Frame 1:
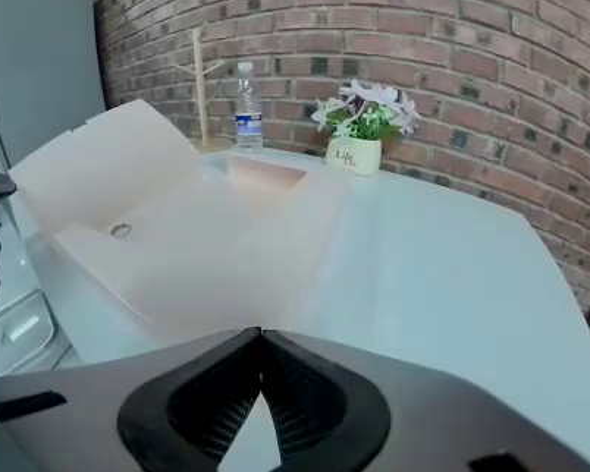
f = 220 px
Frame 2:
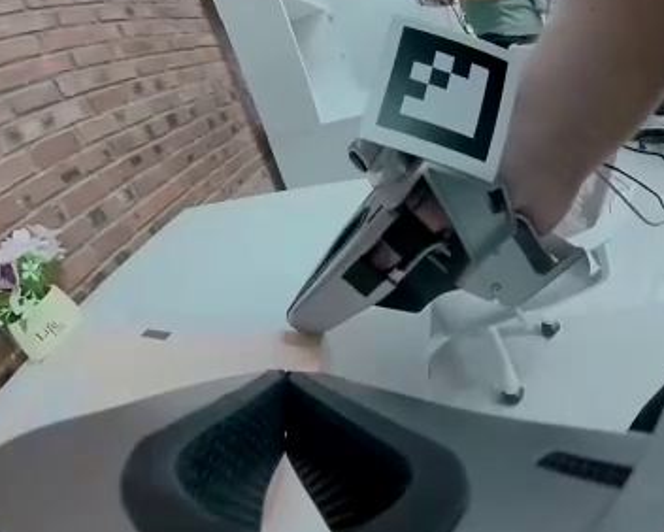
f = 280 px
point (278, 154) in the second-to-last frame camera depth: 56.2 cm.
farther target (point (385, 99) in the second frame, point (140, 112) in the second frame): Point (140, 112) in the second frame.
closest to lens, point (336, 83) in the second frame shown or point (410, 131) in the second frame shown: Point (410, 131) in the second frame shown.
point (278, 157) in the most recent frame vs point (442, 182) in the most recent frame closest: Point (442, 182) in the most recent frame.
